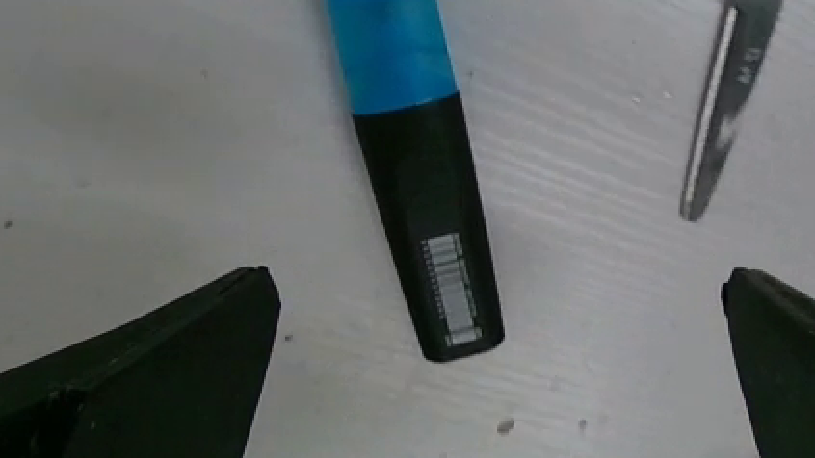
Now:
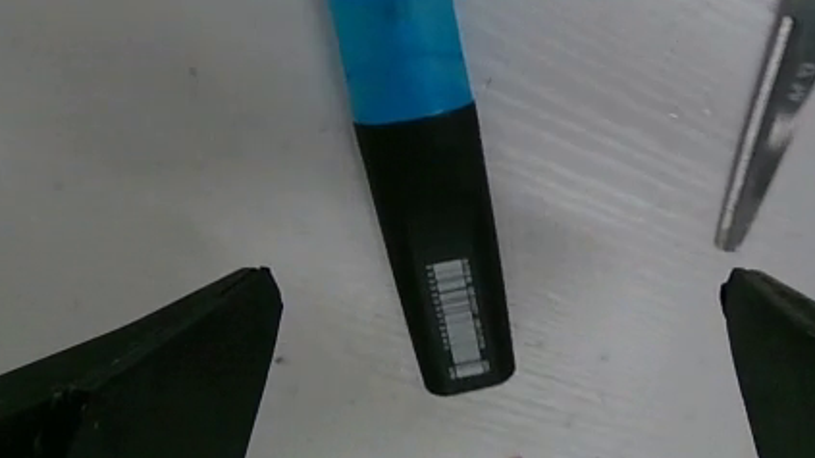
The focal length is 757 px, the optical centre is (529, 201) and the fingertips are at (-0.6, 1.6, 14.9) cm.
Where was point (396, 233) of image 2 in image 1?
[393, 212]
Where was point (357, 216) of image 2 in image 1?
[356, 201]
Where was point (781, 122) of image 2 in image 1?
[732, 102]
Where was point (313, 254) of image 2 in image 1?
[315, 240]
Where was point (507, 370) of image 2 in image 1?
[498, 337]
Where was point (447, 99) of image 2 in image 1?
[435, 89]
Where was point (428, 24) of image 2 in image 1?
[416, 22]
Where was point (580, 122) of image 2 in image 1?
[554, 108]
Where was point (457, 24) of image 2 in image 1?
[441, 22]
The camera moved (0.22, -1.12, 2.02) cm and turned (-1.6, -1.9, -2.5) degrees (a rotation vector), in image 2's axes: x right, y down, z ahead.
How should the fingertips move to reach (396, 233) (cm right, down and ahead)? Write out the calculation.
Match in image 1: (393, 212)
Lens distortion: small
Without the rotation = (393, 212) rotated by (1.6, 1.9, 2.5) degrees = (419, 185)
Disparity in y = 185 - 233 = -48 px
Pixels from centre = 185 - 201 = -16 px
Depth = (focal length * move down - pixels from centre * move ahead) / disparity = (757 * (-1.12) - (-16) * 2.02) / (-48) = (-847.84 - (-32.32)) / (-48) = -815.52 / (-48) = 17.0 cm
Right of the camera = (x - centre x) * depth / focal length = (396 - 529) * 17.0 / 757 = -3.0 cm
Down from the camera = (y - centre y) * depth / focal length = (233 - 201) * 17.0 / 757 = 0.7 cm
Offset = (right, down, depth) - fingertips = (-3.0, 0.7, 17.0) - (-0.6, 1.6, 14.9) = (-2.4, -0.9, 2.1) cm
If I closed now, would that point be between the fingertips? no
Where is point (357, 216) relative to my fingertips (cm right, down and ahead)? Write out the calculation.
Match in image 1: (356, 201)
Lens distortion: small
Without the rotation = (356, 201) rotated by (1.6, 1.9, 2.5) degrees = (383, 173)
Disparity in y = 173 - 216 = -43 px
Pixels from centre = 173 - 201 = -28 px
Depth = (focal length * move down - pixels from centre * move ahead) / disparity = (757 * (-1.12) - (-28) * 2.02) / (-43) = (-847.84 - (-56.56)) / (-43) = -791.28 / (-43) = 18.4 cm
Right of the camera = (x - centre x) * depth / focal length = (357 - 529) * 18.4 / 757 = -4.2 cm
Down from the camera = (y - centre y) * depth / focal length = (216 - 201) * 18.4 / 757 = 0.4 cm
Offset = (right, down, depth) - fingertips = (-4.2, 0.4, 18.4) - (-0.6, 1.6, 14.9) = (-3.6, -1.2, 3.5) cm
If I closed now, would that point be between the fingertips? no
